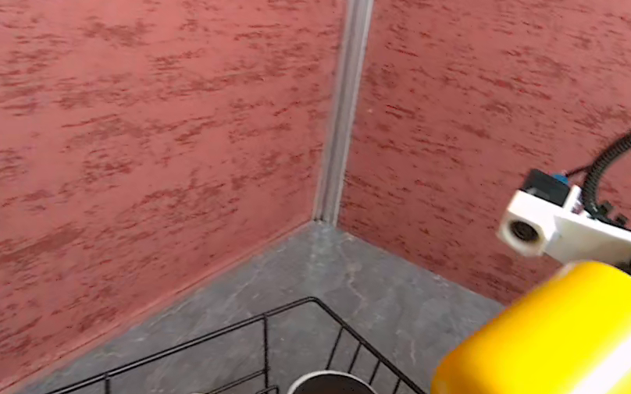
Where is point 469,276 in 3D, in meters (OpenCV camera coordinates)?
(0.269, 0.126, 0.899)

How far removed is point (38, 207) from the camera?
0.532 m

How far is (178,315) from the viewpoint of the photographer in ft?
2.266

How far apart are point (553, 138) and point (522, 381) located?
0.642 meters

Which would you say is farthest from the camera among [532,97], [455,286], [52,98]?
[455,286]

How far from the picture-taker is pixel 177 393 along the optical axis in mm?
578

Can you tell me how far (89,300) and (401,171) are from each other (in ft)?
1.711

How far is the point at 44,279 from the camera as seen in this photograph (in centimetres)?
57.0

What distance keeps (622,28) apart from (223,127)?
1.846 ft

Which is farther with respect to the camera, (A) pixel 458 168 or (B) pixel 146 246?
(A) pixel 458 168

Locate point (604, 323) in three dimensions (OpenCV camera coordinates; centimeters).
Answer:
(12.5, 5.1, 22.0)

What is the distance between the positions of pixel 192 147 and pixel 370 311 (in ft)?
1.050

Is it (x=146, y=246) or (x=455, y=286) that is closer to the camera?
(x=146, y=246)

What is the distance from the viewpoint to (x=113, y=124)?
56.6cm

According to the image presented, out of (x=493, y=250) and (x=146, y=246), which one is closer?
(x=146, y=246)

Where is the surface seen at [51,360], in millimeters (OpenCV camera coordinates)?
(-271, 156, 598)

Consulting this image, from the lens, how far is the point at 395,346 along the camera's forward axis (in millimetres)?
690

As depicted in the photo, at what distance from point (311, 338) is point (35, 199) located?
34.4cm

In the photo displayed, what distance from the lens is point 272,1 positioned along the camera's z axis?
2.318ft

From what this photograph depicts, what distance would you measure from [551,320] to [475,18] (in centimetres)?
65.5

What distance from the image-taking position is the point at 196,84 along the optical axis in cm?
64.4

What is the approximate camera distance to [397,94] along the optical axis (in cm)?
89.1

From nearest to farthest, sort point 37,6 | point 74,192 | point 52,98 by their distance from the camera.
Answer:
point 37,6
point 52,98
point 74,192
